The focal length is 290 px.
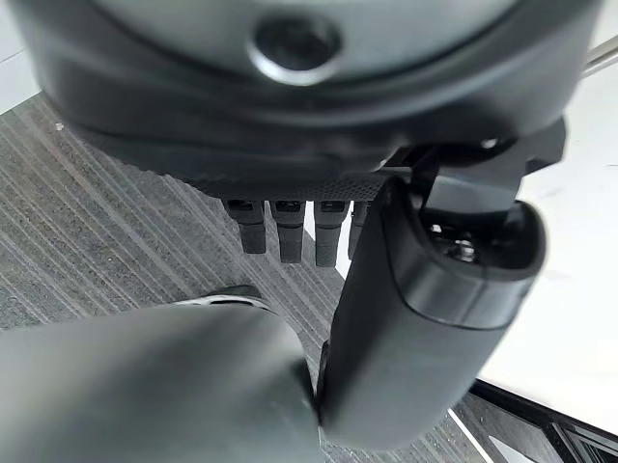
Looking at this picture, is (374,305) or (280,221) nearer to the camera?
(374,305)

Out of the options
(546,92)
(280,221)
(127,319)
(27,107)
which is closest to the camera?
(546,92)

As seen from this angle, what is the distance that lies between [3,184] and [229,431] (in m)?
0.683

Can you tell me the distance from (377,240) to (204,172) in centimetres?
4.4

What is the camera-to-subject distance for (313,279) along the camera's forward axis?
2.187 feet

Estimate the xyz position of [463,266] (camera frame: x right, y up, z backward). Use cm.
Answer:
(2.6, -0.4, -5.4)

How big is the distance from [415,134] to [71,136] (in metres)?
0.677

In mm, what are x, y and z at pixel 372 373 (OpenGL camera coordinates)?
(12, -32, -71)

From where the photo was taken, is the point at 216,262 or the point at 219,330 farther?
the point at 216,262

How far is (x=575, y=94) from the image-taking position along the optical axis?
0.145m

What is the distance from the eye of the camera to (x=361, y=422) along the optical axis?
0.081 metres

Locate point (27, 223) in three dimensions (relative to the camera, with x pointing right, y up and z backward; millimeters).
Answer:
(-507, 34, -500)

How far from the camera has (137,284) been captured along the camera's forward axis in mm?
553

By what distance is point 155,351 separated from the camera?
0.074m

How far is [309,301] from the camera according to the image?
66.3cm

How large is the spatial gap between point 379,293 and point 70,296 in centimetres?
65.4

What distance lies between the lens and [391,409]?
0.075 meters

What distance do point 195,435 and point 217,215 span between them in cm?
57.8

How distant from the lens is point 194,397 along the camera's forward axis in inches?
2.68

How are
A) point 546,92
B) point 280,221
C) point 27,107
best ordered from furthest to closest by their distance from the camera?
1. point 27,107
2. point 280,221
3. point 546,92

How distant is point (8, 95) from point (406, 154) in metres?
0.734

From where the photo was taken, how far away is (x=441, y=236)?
61 mm

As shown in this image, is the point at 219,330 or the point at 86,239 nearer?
the point at 219,330
